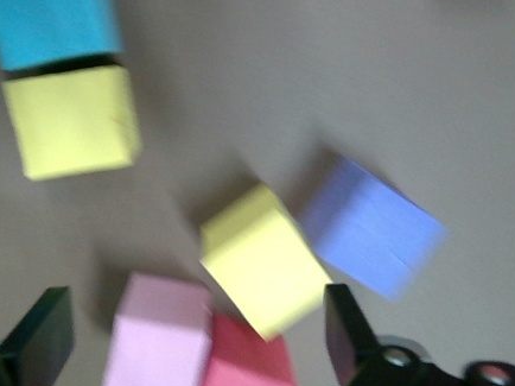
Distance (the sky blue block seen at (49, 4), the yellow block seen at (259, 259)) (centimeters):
20.1
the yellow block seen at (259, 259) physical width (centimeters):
6.0
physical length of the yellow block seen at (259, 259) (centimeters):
9.0
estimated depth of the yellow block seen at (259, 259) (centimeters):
29.3
